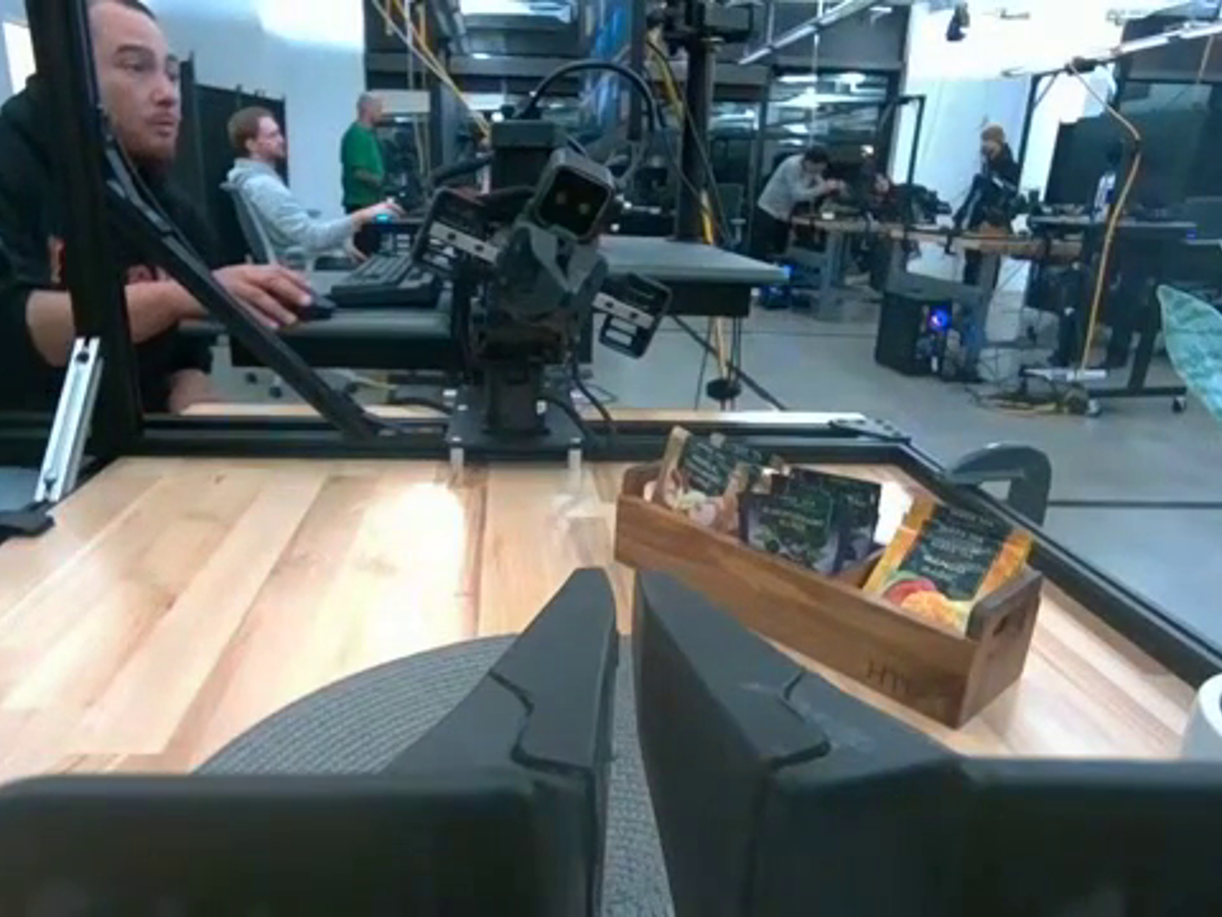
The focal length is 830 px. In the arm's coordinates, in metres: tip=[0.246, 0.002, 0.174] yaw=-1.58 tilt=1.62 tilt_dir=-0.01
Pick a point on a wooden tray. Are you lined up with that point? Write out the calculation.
Wooden tray: pixel (943, 671)
Spot straight below the gripper: below the image
Error right in the image ≈ 0.189 m
Error up in the image ≈ 0.252 m
Image right, in the arm's axes = (cos(yaw), sin(yaw)) = (cos(-1.58), sin(-1.58)) = (-0.009, -1.000)
Image up, in the arm's axes = (-sin(yaw), cos(yaw)) = (1.000, -0.009)
Move = error right × image right + error up × image up = 0.189 × (-0.009, -1.000) + 0.252 × (1.000, -0.009) = (0.250, -0.191) m
New position = tip + move = (0.246, 0.002) + (0.250, -0.191) = (0.496, -0.189) m
Distance to move = √(0.250² + (-0.191)²) = 0.315 m
Lined up (within 0.02 m)? 0.315 ≥ 0.02, so no
